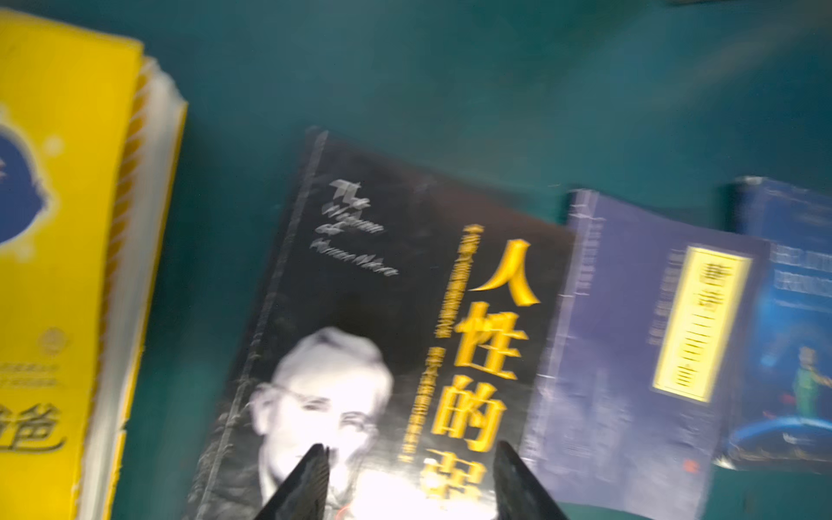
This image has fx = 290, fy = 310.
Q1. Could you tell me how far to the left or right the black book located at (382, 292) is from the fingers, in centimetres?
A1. 1.6cm to the left

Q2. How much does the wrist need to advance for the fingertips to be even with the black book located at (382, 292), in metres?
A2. 0.062m

